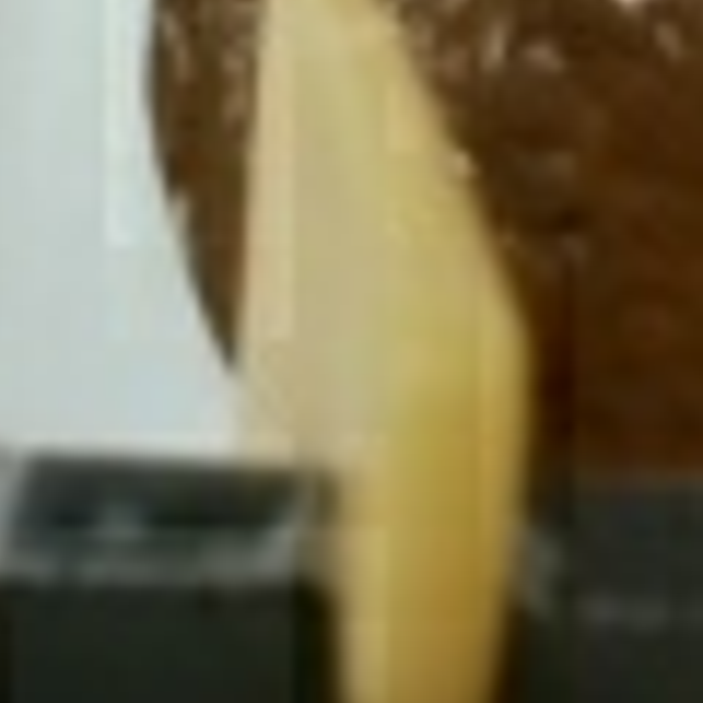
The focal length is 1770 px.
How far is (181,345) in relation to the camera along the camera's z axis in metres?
0.16

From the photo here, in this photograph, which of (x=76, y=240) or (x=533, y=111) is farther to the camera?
(x=76, y=240)

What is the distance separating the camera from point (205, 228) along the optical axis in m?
0.13

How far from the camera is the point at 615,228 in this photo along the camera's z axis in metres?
0.11

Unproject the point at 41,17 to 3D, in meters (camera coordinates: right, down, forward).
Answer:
(-0.028, -0.030, 0.158)

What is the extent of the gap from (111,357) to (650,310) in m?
0.07

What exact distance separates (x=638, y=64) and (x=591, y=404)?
0.02 metres

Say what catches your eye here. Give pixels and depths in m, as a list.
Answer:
- dark brown round patty (661, 29): 0.107 m

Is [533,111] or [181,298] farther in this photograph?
[181,298]

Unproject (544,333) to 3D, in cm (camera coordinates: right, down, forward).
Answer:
(1.2, -0.1, 11.4)

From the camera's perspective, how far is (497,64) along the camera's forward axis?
113 millimetres

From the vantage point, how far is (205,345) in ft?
0.52

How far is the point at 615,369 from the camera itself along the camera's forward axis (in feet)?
0.37

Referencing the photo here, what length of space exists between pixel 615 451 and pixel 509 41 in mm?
27

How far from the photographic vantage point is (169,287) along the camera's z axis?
160mm

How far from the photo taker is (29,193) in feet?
0.54
